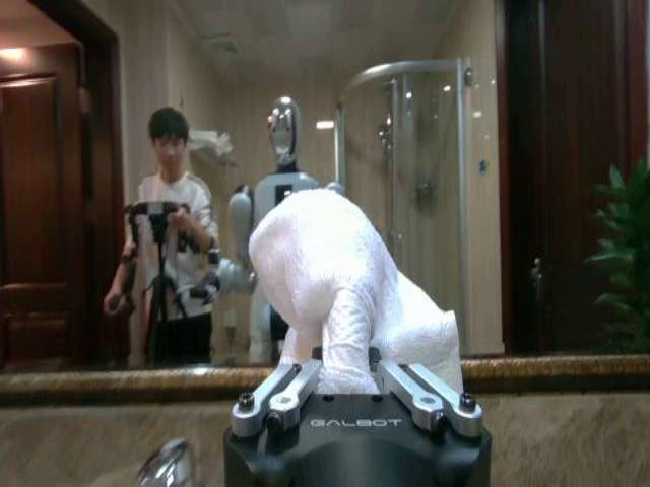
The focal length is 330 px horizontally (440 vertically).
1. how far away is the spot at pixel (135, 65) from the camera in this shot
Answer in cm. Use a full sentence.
The spot at pixel (135, 65) lies at roughly 208.1 cm from the camera.
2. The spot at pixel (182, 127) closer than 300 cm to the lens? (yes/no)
yes
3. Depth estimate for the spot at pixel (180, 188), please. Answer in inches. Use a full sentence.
The camera is separated from the spot at pixel (180, 188) by 71.6 in.
